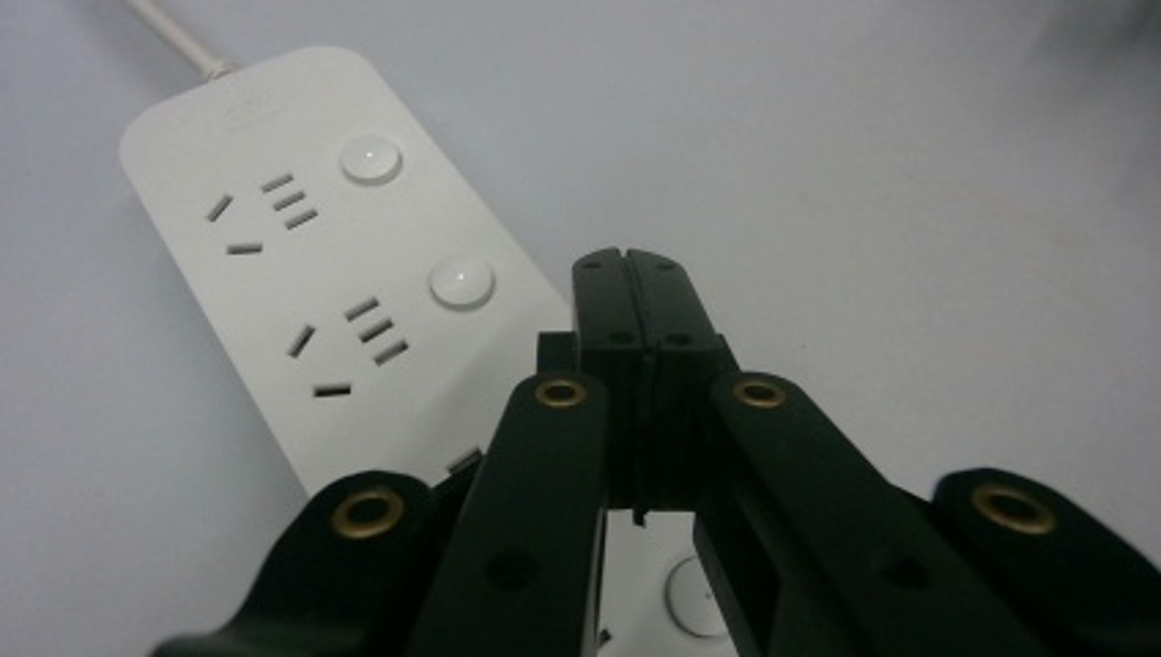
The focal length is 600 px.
Would the power strip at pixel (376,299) have a smaller row number than the round white button at pixel (373,157) in an image array where row 0 is the top?
Answer:
no
Going by the picture, should the round white button at pixel (373,157) be shifted right or left to make it more off-centre?
Answer:
left
If someone looks at a mirrored copy of this photo, which side, left or right, should they search for the power strip?
Answer:
right
